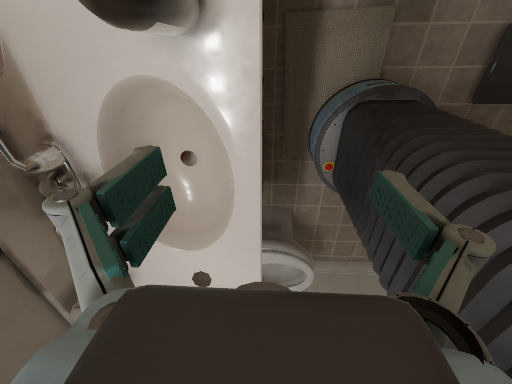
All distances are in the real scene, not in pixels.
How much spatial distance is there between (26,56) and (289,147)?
1011 millimetres

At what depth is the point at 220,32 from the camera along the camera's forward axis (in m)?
0.302

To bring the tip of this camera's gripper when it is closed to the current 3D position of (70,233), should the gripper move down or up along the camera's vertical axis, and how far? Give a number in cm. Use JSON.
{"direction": "down", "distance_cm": 1.9}

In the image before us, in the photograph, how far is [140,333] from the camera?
1.9cm

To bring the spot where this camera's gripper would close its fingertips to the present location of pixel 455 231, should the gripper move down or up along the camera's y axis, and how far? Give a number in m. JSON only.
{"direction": "down", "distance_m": 0.020}

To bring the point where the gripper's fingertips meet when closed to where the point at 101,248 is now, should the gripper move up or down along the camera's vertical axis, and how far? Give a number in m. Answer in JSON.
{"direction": "down", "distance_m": 0.021}

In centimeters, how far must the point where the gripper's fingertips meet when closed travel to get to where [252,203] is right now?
32.6

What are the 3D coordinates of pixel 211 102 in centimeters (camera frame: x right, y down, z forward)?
(-7.1, -14.2, 35.3)

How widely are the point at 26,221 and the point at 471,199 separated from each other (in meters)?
0.804

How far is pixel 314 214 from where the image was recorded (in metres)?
1.446

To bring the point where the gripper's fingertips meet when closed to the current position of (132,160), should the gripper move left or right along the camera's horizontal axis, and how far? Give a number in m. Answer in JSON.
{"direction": "left", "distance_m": 0.066}

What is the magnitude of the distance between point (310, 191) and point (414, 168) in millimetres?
885

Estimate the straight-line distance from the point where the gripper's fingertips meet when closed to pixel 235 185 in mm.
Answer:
307

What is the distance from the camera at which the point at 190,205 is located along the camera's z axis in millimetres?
598

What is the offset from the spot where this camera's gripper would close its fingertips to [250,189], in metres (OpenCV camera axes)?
(-0.018, 0.001, 0.306)

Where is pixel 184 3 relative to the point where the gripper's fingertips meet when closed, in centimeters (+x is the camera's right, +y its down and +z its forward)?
(-8.4, -19.6, 10.6)

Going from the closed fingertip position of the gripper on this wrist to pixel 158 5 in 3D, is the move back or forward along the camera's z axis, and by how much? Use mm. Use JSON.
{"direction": "forward", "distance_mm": 59}

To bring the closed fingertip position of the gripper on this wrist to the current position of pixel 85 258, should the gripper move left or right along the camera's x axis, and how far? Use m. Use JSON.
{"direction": "left", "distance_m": 0.052}

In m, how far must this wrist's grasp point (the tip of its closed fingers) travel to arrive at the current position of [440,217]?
0.081

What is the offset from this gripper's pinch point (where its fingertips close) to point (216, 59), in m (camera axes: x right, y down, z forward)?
(-0.064, -0.185, 0.187)
